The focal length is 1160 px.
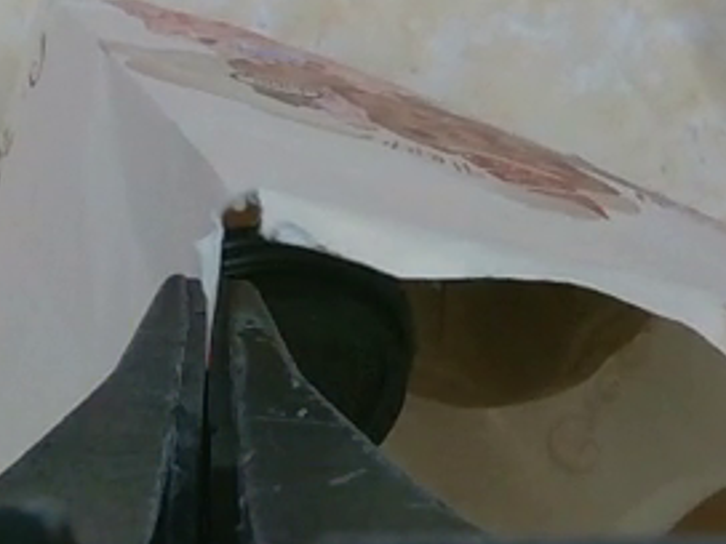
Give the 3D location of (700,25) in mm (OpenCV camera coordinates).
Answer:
(150, -112, 533)

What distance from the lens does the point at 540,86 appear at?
50.4 cm

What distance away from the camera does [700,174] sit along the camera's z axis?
514 millimetres

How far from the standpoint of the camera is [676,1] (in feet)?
1.749

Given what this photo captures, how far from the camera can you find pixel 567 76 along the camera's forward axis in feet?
1.665

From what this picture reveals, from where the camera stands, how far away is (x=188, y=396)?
10.5 cm

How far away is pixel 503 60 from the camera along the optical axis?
0.502m

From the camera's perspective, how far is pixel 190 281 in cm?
14.1

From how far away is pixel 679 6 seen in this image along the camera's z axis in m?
0.532

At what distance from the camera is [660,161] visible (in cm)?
51.0

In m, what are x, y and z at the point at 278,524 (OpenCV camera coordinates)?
(-0.006, 0.016, 0.077)

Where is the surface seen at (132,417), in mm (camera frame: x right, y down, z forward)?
(-20, 12, 98)
